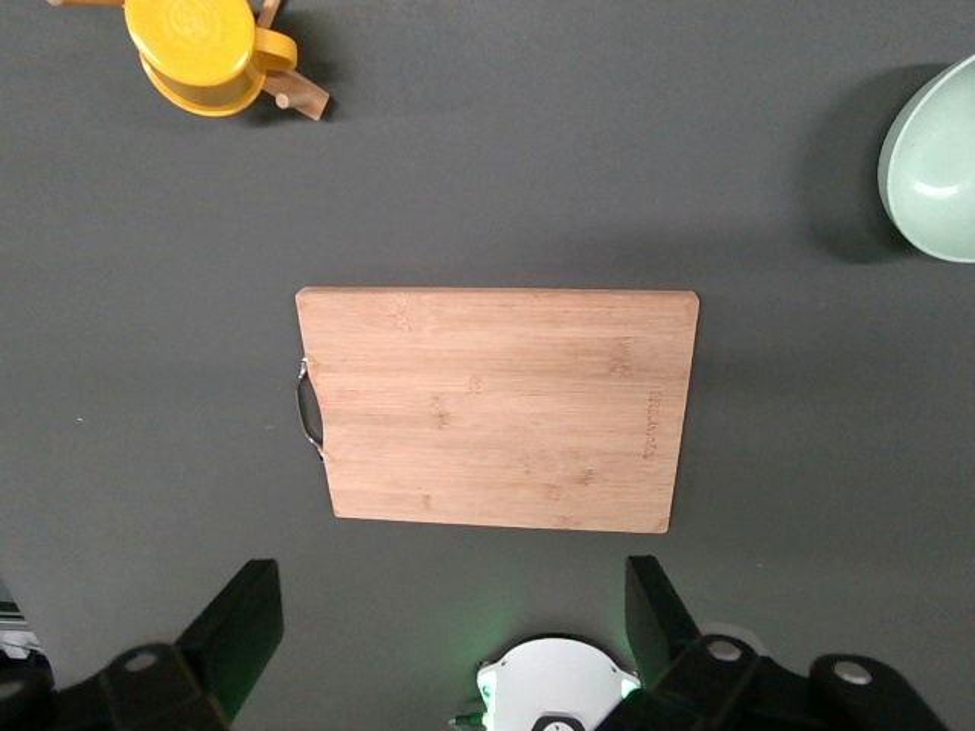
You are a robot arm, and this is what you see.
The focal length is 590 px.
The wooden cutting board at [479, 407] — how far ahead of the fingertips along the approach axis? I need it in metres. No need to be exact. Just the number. 0.36
